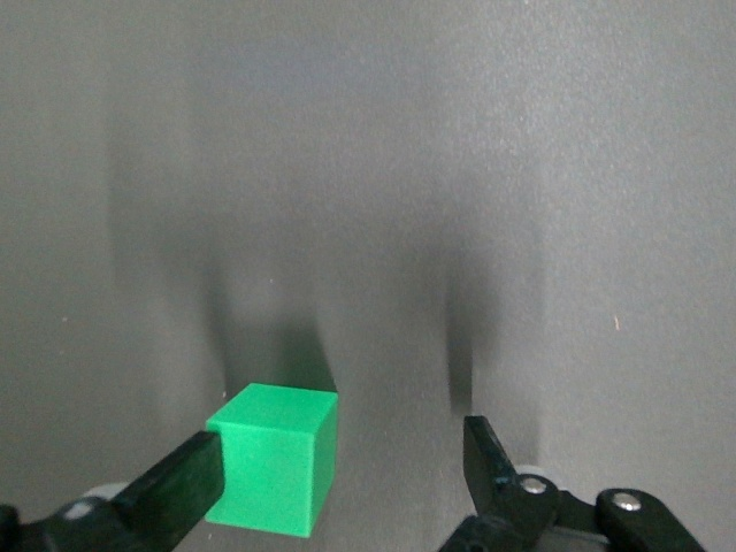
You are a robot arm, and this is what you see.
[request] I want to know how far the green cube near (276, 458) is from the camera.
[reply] approx. 13.8 centimeters
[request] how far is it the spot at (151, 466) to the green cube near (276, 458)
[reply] approx. 7.8 centimeters
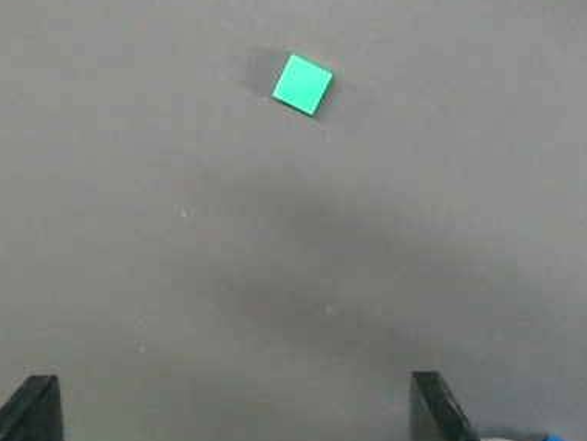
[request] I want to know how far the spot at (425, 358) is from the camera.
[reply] approx. 57.4 centimeters
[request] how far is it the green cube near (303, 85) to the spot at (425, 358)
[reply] approx. 28.1 centimeters
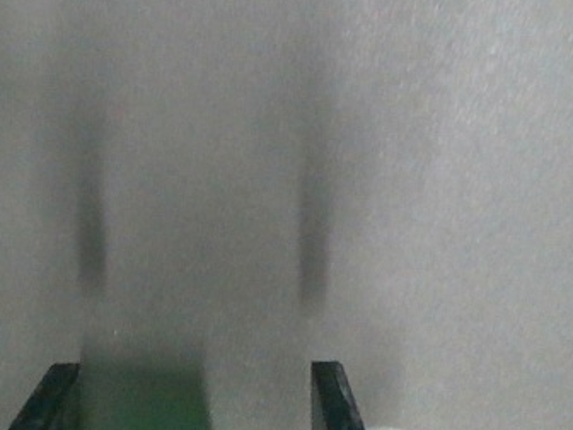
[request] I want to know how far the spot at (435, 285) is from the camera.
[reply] approx. 18.4 centimeters
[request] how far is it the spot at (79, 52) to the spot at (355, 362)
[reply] approx. 11.4 centimeters
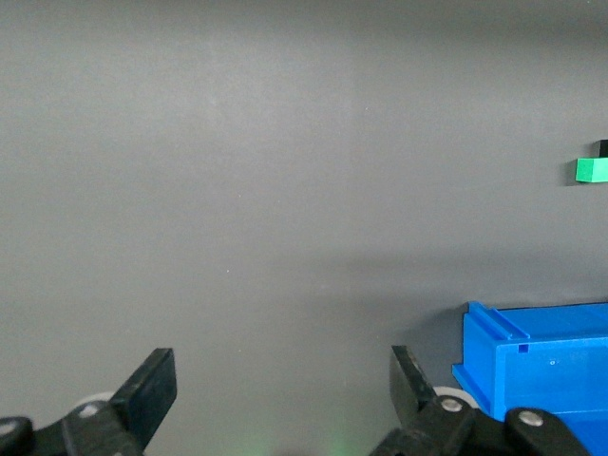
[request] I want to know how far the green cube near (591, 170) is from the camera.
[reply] approx. 56.1 centimeters
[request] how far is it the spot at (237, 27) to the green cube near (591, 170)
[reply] approx. 58.2 centimeters
